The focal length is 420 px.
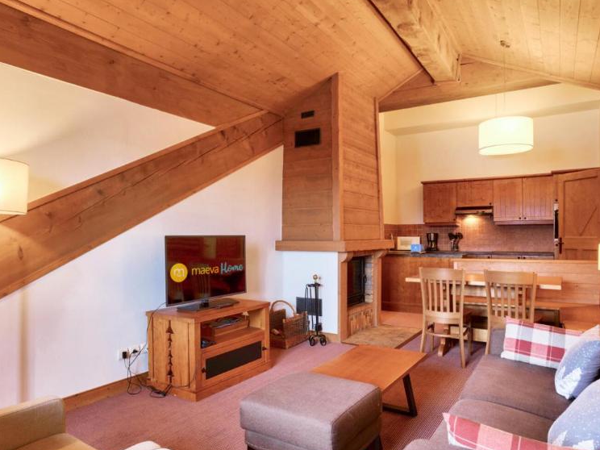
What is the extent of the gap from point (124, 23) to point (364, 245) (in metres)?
3.42

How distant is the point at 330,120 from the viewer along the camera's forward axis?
5.05 m

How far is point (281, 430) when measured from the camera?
6.35 feet

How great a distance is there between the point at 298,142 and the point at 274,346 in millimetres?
2470

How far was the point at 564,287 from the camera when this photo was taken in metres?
4.78

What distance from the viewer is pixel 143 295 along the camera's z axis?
11.9ft

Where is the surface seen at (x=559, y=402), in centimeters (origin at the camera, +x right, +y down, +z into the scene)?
(128, 88, 203)

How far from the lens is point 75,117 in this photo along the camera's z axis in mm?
3217

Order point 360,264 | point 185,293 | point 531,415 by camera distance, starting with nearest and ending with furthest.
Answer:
point 531,415 → point 185,293 → point 360,264

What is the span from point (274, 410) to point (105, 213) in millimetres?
2201

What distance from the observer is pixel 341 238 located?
16.0 feet

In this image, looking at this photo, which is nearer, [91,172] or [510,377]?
[510,377]

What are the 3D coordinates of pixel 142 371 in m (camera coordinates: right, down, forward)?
(-1.35, 1.25, 3.58)

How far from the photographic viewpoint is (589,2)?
3067 mm

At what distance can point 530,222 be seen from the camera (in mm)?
6845

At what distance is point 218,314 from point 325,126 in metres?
2.68

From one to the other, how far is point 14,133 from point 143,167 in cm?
97

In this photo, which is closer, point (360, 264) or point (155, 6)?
point (155, 6)

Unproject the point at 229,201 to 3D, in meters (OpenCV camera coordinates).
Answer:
(-0.75, -0.25, 4.54)

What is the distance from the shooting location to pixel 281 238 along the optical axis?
535cm

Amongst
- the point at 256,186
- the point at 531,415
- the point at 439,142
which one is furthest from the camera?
the point at 439,142

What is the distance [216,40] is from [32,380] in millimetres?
2997

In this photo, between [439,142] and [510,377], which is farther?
[439,142]
